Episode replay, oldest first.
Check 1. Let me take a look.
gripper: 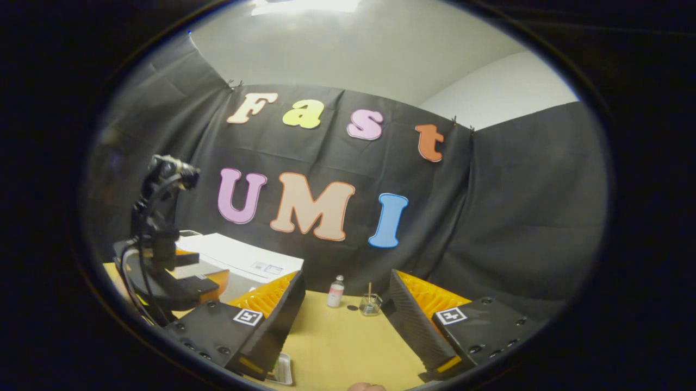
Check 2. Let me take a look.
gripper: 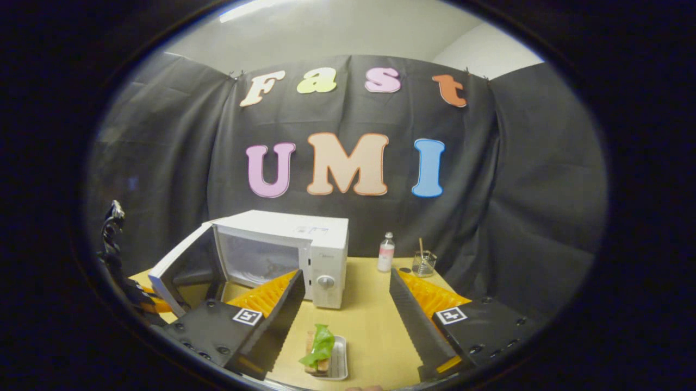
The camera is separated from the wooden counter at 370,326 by 315 mm.
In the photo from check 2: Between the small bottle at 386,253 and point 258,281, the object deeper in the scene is the small bottle at 386,253.
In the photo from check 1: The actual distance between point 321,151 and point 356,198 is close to 313 mm.
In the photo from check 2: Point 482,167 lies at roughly 657 mm from the camera.
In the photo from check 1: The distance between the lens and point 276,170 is 765 mm.
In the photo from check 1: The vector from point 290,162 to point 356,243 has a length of 524 mm.
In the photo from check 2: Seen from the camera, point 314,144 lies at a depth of 729 mm.
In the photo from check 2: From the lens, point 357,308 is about 386 mm away.
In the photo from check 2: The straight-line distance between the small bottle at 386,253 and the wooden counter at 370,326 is 326 mm.
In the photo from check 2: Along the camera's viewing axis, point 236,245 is 425 mm out.
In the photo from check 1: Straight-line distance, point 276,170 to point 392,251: 703 mm.
